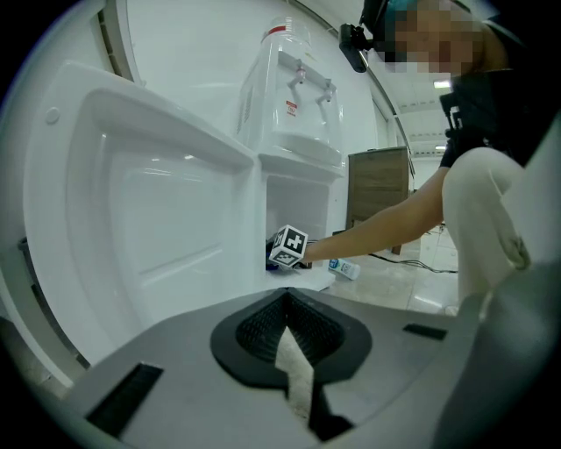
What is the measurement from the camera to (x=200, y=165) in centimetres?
16.0

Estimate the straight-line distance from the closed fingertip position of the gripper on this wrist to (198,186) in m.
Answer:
0.173

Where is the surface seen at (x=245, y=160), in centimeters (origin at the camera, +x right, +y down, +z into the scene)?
(-6.2, -11.1, 21.6)

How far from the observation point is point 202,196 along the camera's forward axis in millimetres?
174

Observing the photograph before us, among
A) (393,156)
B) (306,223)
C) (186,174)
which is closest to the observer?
(186,174)

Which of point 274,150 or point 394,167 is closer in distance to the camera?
point 274,150

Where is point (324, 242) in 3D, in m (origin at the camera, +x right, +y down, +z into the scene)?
(0.110, 0.050, 0.324)

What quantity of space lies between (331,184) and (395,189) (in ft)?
2.132

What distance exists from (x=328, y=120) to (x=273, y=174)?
28.9 centimetres

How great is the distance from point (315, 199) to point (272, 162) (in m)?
0.230

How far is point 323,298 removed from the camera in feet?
0.281

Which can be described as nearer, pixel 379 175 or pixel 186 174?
pixel 186 174

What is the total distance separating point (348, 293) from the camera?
403mm

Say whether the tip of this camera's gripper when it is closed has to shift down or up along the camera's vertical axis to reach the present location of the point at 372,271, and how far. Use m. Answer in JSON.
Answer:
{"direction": "down", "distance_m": 0.176}

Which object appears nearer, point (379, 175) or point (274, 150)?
point (274, 150)

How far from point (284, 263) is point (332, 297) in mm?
259

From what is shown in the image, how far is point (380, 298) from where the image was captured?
0.358 metres

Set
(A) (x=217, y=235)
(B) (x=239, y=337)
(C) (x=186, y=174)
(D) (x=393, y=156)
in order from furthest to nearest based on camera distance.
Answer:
(D) (x=393, y=156) → (A) (x=217, y=235) → (C) (x=186, y=174) → (B) (x=239, y=337)

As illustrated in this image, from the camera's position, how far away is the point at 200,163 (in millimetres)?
159

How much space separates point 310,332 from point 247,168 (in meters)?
0.250

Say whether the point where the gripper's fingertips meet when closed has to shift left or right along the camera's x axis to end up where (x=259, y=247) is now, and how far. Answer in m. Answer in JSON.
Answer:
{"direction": "left", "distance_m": 0.052}

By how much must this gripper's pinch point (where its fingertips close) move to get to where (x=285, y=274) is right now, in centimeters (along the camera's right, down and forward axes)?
(0.5, 11.4, 30.7)

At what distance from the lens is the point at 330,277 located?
0.434m

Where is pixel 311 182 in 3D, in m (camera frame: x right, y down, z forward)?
(0.088, -0.117, 0.371)

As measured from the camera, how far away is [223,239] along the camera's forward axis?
0.218 meters

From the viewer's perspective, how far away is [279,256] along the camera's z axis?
316 mm

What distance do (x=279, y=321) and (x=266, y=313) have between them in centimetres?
2.3
